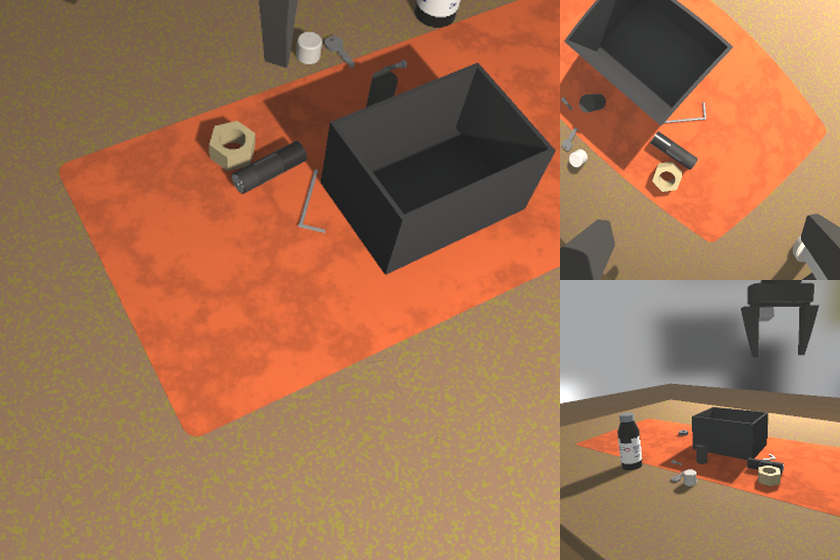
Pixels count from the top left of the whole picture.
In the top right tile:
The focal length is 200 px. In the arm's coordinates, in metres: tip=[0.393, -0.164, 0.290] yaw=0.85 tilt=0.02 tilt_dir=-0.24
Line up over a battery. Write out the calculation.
Battery: pixel (674, 150)
Spot straight below the gripper: (694, 133)
Offset right in the image ≈ -0.029 m
Offset up in the image ≈ -0.019 m
Image right, in the arm's axes = (cos(yaw), sin(yaw)) = (cos(0.85), sin(0.85)) = (0.660, 0.751)
Image up, in the arm's axes = (-sin(yaw), cos(yaw)) = (-0.751, 0.660)
Move = offset right × image right + offset up × image up = -0.029 × (0.660, 0.751) + (-0.019) × (-0.751, 0.660) = (-0.005, -0.034) m
New position = tip + move = (0.393, -0.164) + (-0.005, -0.034) = (0.388, -0.198) m
Distance to move = √((-0.005)² + (-0.034)²) = 0.034 m
Already lined up (within 0.02 m)? 0.034 ≥ 0.02, so no
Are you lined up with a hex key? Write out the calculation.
Hex key: pixel (690, 119)
Spot straight below the gripper: (694, 133)
Offset right in the image ≈ -0.006 m
Offset up in the image ≈ 0.022 m
Image right, in the arm's axes = (cos(yaw), sin(yaw)) = (cos(0.85), sin(0.85)) = (0.660, 0.751)
Image up, in the arm's axes = (-sin(yaw), cos(yaw)) = (-0.751, 0.660)
Move = offset right × image right + offset up × image up = -0.006 × (0.660, 0.751) + 0.022 × (-0.751, 0.660) = (-0.020, 0.010) m
New position = tip + move = (0.393, -0.164) + (-0.020, 0.010) = (0.373, -0.154) m
Distance to move = √((-0.020)² + 0.010²) = 0.022 m
Lined up (within 0.02 m)? 0.022 ≥ 0.02, so no
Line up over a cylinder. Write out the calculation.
Cylinder: pixel (592, 102)
Spot straight below the gripper: (694, 133)
Offset right in the image ≈ -0.136 m
Offset up in the image ≈ 0.051 m
Image right, in the arm's axes = (cos(yaw), sin(yaw)) = (cos(0.85), sin(0.85)) = (0.660, 0.751)
Image up, in the arm's axes = (-sin(yaw), cos(yaw)) = (-0.751, 0.660)
Move = offset right × image right + offset up × image up = -0.136 × (0.660, 0.751) + 0.051 × (-0.751, 0.660) = (-0.128, -0.068) m
New position = tip + move = (0.393, -0.164) + (-0.128, -0.068) = (0.265, -0.232) m
Distance to move = √((-0.128)² + (-0.068)²) = 0.145 m
Already lined up (within 0.02 m)? 0.145 ≥ 0.02, so no
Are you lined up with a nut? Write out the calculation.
Nut: pixel (666, 184)
Spot straight below the gripper: (694, 133)
Offset right in the image ≈ -0.043 m
Offset up in the image ≈ -0.075 m
Image right, in the arm's axes = (cos(yaw), sin(yaw)) = (cos(0.85), sin(0.85)) = (0.660, 0.751)
Image up, in the arm's axes = (-sin(yaw), cos(yaw)) = (-0.751, 0.660)
Move = offset right × image right + offset up × image up = -0.043 × (0.660, 0.751) + (-0.075) × (-0.751, 0.660) = (0.028, -0.082) m
New position = tip + move = (0.393, -0.164) + (0.028, -0.082) = (0.421, -0.246) m
Distance to move = √(0.028² + (-0.082)²) = 0.087 m
Lined up (within 0.02 m)? 0.087 ≥ 0.02, so no
